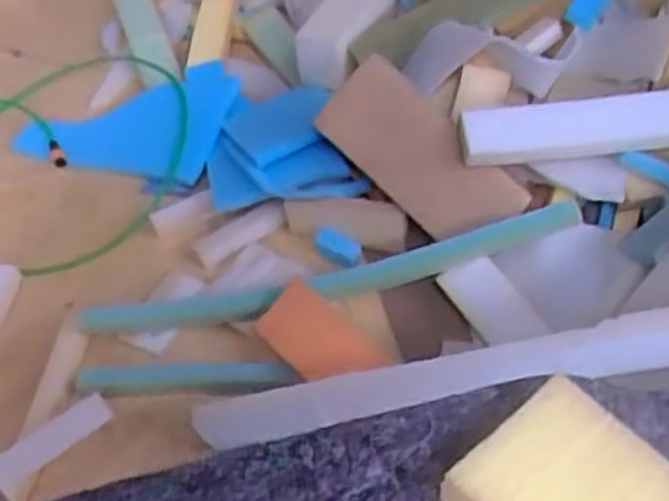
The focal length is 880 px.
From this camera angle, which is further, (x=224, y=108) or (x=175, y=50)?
(x=175, y=50)

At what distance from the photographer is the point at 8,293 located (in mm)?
1464

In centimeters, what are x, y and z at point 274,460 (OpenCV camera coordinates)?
(-3.4, 12.0, 50.4)

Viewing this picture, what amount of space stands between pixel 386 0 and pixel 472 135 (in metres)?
0.392

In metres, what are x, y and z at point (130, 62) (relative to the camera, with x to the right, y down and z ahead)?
(-0.389, -0.359, 1.697)

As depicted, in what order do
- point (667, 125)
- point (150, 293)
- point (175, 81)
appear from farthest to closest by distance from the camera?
point (175, 81)
point (150, 293)
point (667, 125)

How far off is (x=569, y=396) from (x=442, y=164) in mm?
856

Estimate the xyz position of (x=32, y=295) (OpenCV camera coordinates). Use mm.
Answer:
(-497, 75, 1467)

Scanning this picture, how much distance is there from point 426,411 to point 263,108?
3.352ft

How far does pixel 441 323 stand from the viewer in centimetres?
128.6

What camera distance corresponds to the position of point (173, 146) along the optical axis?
153.0cm

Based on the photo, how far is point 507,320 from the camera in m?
1.245

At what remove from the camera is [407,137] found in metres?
1.270

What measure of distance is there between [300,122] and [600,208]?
0.471 meters

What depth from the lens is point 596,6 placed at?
1.352 meters

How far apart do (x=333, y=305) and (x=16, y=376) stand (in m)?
0.521

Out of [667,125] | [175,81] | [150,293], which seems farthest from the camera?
[175,81]

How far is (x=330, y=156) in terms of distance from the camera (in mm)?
1359

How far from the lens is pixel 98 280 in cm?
145.6

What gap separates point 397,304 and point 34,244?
0.657m

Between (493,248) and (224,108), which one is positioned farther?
(224,108)

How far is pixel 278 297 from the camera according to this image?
4.307ft

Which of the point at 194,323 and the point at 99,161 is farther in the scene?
the point at 99,161
